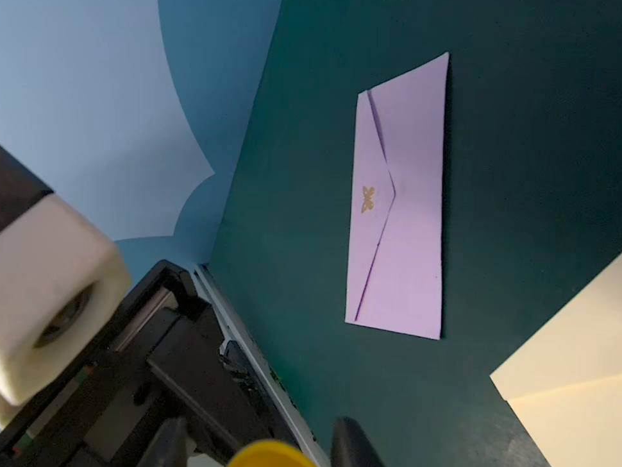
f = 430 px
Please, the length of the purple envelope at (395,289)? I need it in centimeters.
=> It measures roughly 21.8 centimeters.
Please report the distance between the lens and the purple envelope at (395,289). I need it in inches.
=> The camera is 14.4 inches from the purple envelope at (395,289).
